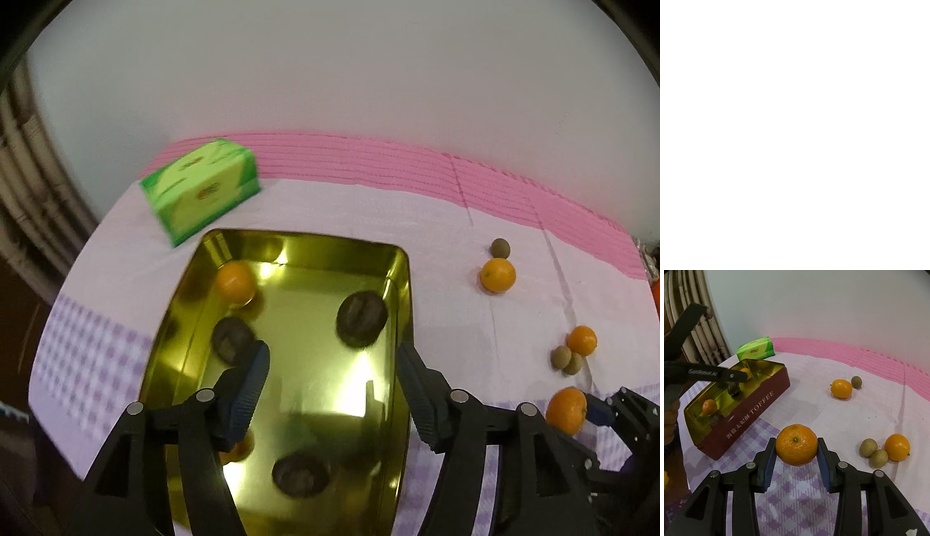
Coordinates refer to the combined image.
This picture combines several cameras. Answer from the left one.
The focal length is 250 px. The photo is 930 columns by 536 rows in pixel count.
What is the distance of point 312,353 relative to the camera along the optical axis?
7.70 inches

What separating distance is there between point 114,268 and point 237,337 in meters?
0.228

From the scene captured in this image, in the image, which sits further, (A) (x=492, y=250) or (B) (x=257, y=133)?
(B) (x=257, y=133)

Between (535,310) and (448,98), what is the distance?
334 millimetres

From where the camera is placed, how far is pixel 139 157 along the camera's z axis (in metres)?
0.466

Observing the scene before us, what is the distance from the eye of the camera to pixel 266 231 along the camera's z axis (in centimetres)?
20.2

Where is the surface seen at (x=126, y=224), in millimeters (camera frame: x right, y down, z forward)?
(-308, -83, 282)

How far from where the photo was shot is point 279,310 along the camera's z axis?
21.6 centimetres

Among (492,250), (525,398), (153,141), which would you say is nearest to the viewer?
(525,398)

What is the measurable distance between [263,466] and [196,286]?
155 millimetres

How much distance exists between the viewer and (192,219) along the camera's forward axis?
9.89 inches

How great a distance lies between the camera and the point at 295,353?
0.639ft

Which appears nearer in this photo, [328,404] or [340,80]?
[328,404]

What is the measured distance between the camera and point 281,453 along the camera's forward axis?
0.152 meters

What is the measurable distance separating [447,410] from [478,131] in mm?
445

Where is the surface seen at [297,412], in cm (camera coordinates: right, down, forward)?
(-2.5, 9.9, 17.0)

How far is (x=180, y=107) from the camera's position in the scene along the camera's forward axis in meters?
0.358

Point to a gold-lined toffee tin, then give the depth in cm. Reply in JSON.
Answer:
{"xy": [407, 289], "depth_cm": 17.6}
